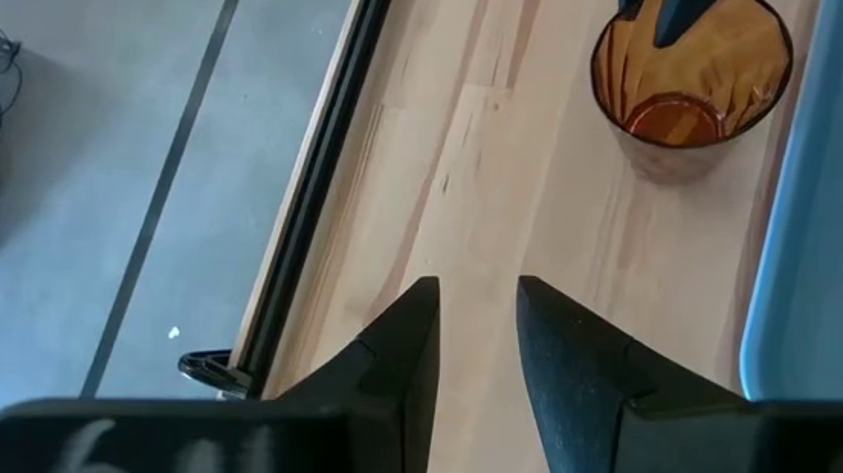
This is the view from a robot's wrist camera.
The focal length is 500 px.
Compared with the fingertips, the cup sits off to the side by 5.8 in right.
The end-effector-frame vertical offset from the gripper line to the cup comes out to 0.8 in up.
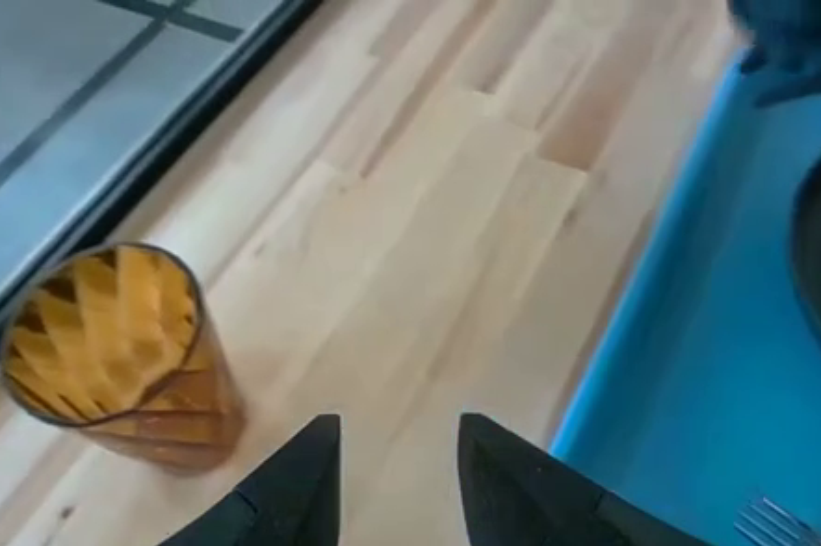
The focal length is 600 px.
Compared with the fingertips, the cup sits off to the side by 5.5 in left.
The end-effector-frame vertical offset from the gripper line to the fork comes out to 5.1 in down.
